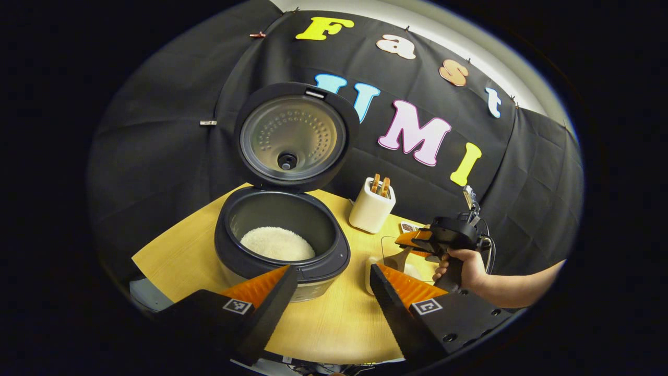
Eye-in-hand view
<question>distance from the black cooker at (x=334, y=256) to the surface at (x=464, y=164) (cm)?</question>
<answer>Roughly 99.0 cm in a straight line.</answer>
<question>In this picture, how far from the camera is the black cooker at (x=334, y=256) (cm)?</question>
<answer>The depth is 24.9 cm.</answer>
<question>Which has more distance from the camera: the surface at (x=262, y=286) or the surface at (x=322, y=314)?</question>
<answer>the surface at (x=322, y=314)</answer>
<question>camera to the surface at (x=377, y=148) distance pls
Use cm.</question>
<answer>78.2 cm, roughly.</answer>
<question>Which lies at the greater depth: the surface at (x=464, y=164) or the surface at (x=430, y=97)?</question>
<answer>The surface at (x=464, y=164).</answer>
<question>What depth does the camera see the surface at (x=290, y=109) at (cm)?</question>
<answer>Roughly 25.1 cm.</answer>
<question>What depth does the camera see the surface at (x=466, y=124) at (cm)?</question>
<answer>Maybe 66.7 cm.</answer>
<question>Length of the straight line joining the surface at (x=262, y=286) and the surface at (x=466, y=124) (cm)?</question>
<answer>My estimate is 113.9 cm.</answer>
